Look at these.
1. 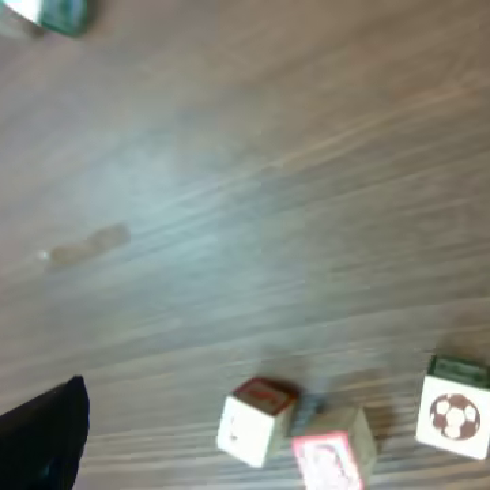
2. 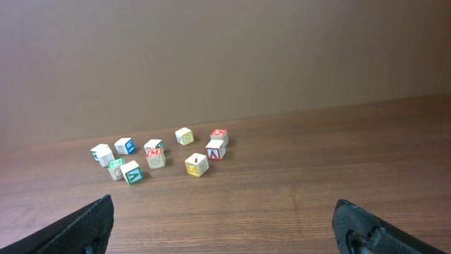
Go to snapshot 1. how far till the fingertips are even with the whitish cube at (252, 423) approximately 3.8 inches
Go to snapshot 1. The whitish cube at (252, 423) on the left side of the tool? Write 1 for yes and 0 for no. 1
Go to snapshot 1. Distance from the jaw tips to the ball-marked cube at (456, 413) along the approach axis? approximately 2.7 inches
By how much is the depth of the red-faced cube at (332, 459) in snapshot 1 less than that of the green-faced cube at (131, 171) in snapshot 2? 8.9 inches
